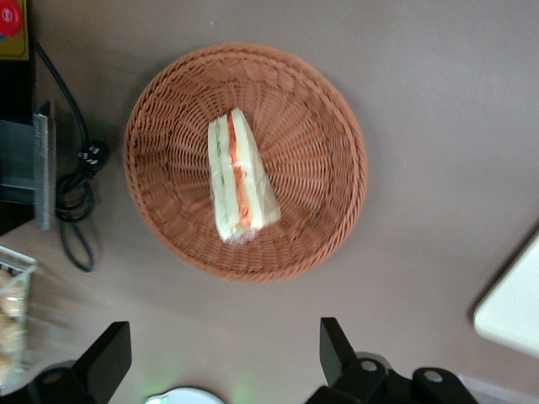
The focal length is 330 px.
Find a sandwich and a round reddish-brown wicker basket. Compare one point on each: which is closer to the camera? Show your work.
Sandwich: at (240, 179), depth ≈ 34.6 cm
Round reddish-brown wicker basket: at (168, 227), depth ≈ 44.2 cm
Compare the depths: 34.6 < 44.2
Answer: sandwich
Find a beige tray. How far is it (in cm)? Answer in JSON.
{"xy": [516, 308], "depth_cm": 46.7}
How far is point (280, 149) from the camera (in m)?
0.403
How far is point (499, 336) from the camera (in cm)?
48.8
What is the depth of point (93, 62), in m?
0.410
